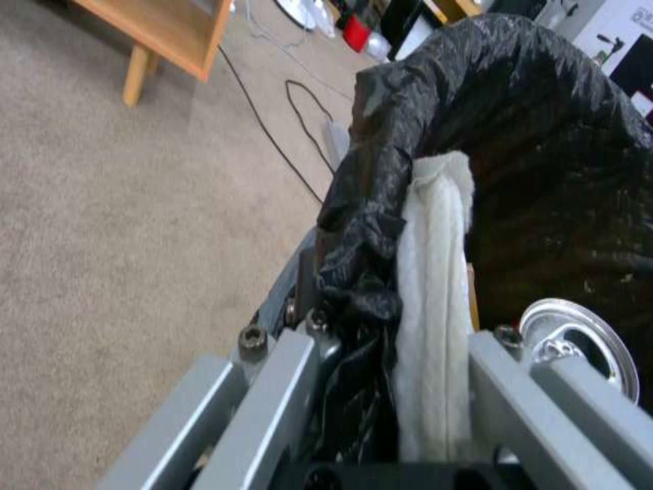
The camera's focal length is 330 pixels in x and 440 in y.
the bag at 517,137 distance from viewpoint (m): 0.175
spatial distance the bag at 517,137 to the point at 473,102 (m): 0.045
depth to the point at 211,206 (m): 0.802
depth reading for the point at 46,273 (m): 0.509
